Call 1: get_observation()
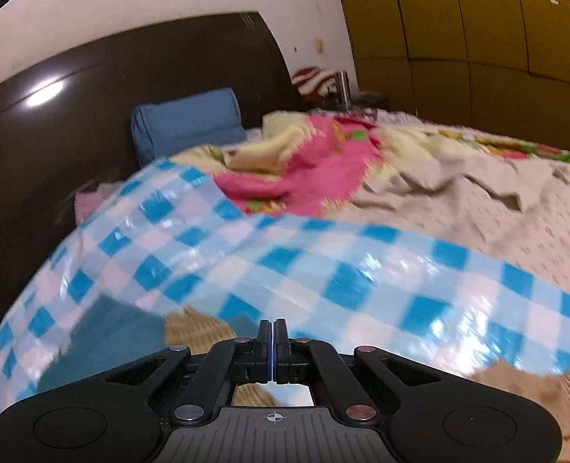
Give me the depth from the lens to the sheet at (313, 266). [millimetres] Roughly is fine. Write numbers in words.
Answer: four hundred three millimetres
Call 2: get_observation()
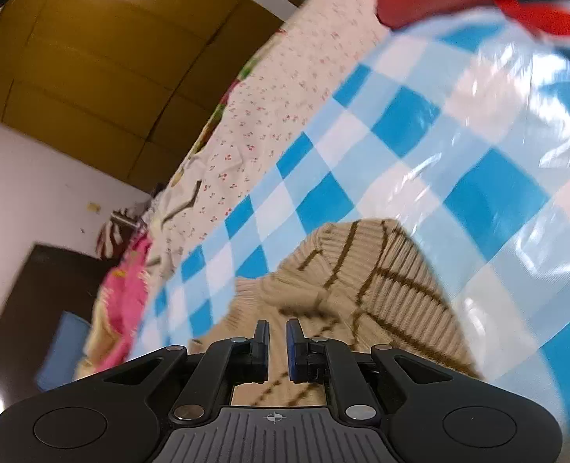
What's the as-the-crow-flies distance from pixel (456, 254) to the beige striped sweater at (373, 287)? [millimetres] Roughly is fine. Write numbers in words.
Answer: fifty-five millimetres
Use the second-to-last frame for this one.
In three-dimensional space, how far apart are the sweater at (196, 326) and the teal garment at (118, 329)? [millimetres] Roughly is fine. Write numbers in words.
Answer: one hundred nine millimetres
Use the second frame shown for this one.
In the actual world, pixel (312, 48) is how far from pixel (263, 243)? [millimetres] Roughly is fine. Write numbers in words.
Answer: three hundred eighty-seven millimetres
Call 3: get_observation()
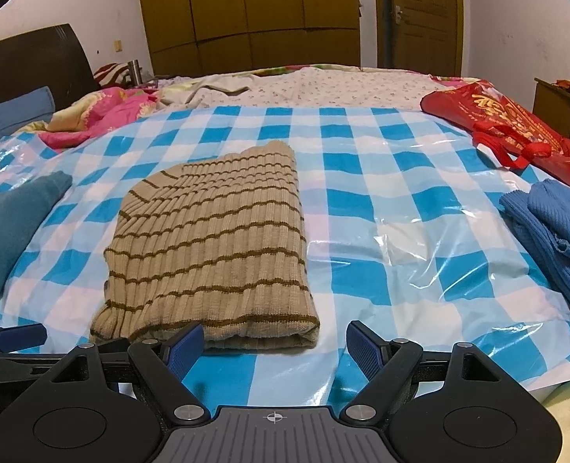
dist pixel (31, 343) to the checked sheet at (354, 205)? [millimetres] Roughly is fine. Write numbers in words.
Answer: three hundred fifty-one millimetres
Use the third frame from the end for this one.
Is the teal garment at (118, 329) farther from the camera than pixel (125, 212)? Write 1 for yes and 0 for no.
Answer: 0
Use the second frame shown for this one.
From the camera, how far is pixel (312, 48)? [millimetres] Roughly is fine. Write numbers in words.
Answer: four hundred sixty-one millimetres
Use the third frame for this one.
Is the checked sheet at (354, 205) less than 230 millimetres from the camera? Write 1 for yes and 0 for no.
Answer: 0
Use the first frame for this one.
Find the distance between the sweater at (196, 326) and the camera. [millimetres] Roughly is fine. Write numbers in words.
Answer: three hundred twenty-five millimetres
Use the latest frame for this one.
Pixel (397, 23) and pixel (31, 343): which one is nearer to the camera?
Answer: pixel (31, 343)
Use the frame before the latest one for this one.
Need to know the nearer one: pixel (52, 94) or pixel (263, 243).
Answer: pixel (263, 243)
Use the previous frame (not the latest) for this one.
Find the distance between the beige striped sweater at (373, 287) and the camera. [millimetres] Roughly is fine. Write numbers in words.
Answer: one hundred sixty-eight millimetres
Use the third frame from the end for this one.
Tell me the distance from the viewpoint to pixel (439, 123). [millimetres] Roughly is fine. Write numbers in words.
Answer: one thousand seven hundred thirty-three millimetres
